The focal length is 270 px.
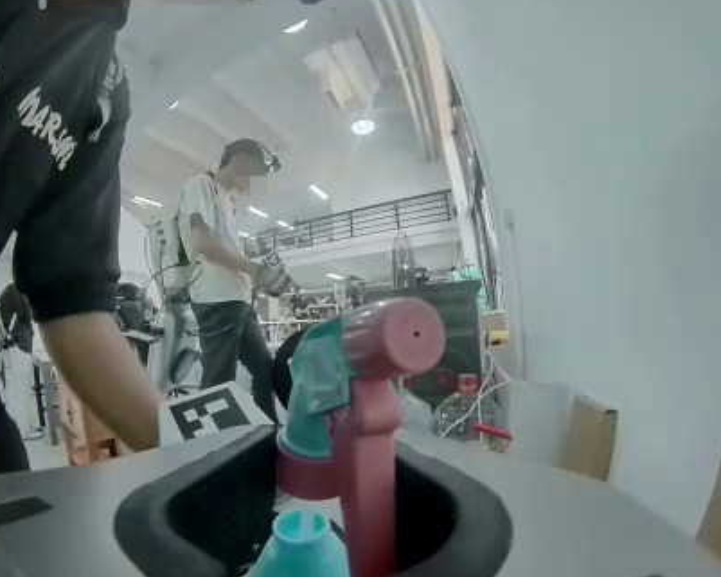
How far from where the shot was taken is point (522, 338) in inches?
53.41

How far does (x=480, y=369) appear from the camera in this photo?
3.283ft

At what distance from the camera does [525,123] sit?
0.754m

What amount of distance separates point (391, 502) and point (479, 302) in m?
1.071

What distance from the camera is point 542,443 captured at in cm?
70.4

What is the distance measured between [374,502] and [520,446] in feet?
3.018

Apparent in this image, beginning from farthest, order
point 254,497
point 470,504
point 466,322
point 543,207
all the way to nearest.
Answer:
point 466,322
point 543,207
point 254,497
point 470,504

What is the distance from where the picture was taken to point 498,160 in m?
1.189

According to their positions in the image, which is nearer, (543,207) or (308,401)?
(308,401)

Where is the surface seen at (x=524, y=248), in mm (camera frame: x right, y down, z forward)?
(733, -172, 1144)

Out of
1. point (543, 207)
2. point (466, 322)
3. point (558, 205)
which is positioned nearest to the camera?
point (558, 205)

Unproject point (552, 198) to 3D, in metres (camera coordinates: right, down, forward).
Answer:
(0.590, -0.266, 0.737)

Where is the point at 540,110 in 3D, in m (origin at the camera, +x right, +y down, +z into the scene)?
(0.521, -0.489, 0.629)

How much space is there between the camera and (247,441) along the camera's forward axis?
0.079 m

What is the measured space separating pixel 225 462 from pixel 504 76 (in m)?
1.183

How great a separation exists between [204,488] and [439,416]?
98.2cm

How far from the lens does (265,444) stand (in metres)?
0.085

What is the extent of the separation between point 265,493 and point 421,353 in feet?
0.256

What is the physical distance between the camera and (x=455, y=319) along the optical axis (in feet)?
3.488

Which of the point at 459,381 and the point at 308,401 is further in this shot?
the point at 459,381

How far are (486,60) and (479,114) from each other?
16.74 inches

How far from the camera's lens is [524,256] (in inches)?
45.70

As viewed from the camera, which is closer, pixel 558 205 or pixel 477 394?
pixel 558 205
